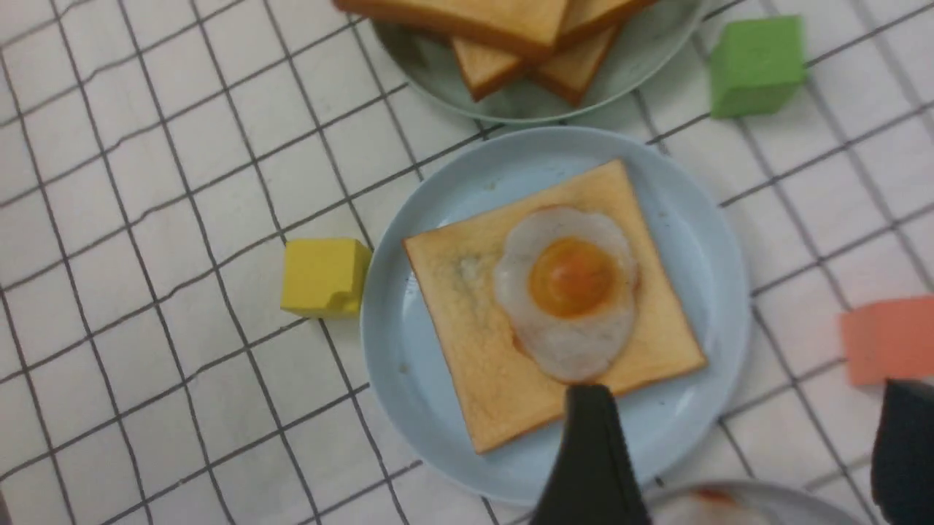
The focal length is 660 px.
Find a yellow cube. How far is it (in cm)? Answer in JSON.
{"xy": [325, 261], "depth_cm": 32.2}
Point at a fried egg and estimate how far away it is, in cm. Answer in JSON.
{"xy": [565, 267], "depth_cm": 31.4}
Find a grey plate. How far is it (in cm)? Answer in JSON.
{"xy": [653, 37], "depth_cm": 35.0}
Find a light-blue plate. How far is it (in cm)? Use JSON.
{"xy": [533, 157], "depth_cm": 34.6}
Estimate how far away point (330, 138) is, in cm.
37.0
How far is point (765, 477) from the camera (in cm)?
31.4
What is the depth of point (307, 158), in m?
0.37
